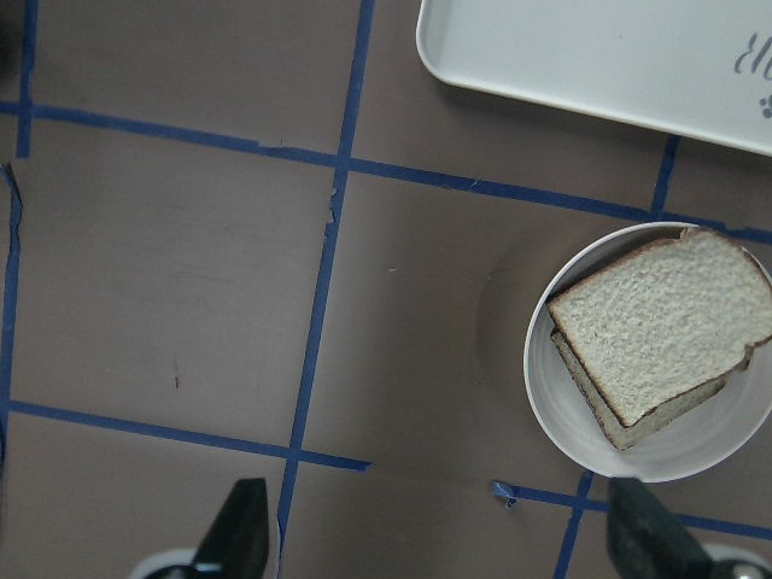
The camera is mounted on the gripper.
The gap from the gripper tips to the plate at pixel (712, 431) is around 37.8 cm.
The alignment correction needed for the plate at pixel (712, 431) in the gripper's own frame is 24.5 cm right and 8.4 cm down.
